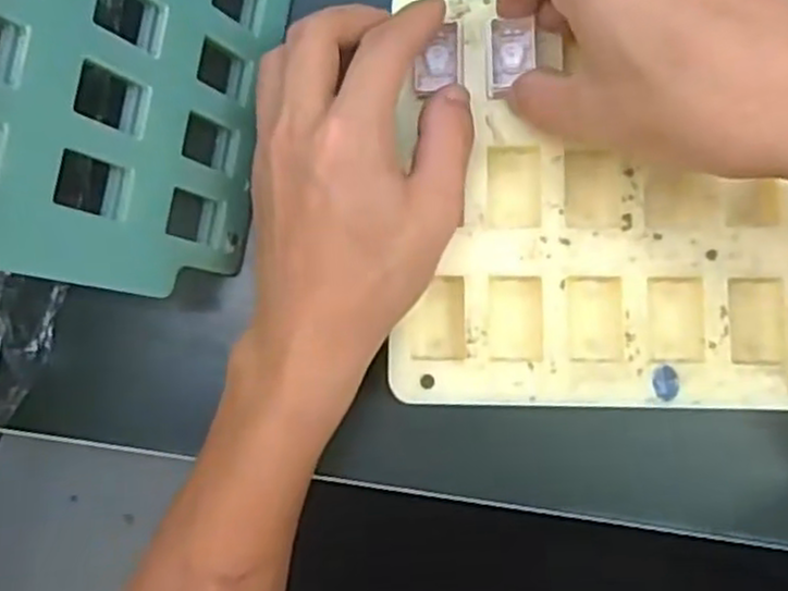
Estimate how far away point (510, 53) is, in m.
0.330
